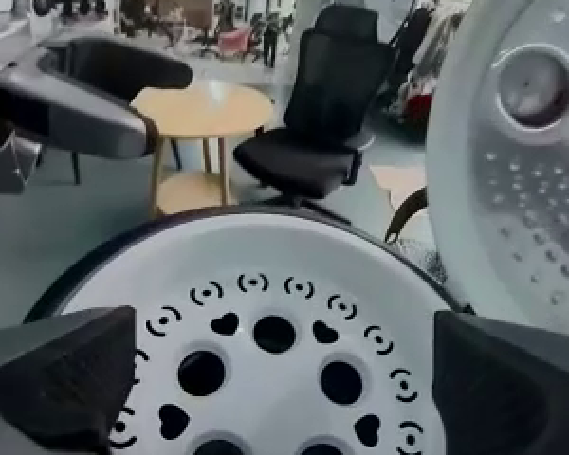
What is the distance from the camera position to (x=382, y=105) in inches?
151.30

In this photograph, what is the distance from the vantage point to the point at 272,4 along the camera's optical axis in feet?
19.944

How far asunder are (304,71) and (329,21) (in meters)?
0.343

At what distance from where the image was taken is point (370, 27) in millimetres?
1299

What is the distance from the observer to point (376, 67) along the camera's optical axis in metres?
1.379

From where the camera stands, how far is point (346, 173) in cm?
154.1

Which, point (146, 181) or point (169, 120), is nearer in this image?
point (169, 120)

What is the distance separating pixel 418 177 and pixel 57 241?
302.3 cm

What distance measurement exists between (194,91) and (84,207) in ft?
3.599

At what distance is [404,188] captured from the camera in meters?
2.528

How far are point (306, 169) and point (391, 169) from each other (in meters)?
1.632

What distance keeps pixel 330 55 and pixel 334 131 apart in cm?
46.2

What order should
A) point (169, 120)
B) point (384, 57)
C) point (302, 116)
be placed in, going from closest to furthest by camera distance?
1. point (169, 120)
2. point (384, 57)
3. point (302, 116)

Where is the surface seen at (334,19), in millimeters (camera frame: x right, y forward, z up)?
(299, 1375, 1177)

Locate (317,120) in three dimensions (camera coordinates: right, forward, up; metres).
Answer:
(0.214, 1.730, 0.672)

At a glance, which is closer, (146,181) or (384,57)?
(384,57)

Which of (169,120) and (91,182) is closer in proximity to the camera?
(169,120)

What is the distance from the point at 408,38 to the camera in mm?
2954

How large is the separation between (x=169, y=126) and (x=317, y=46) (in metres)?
1.092

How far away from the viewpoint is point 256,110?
1.202 metres

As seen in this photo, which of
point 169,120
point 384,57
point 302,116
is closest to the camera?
point 169,120

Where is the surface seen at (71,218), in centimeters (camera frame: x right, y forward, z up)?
(-133.9, 157.9, 1.0)

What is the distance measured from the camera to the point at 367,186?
2.461 meters
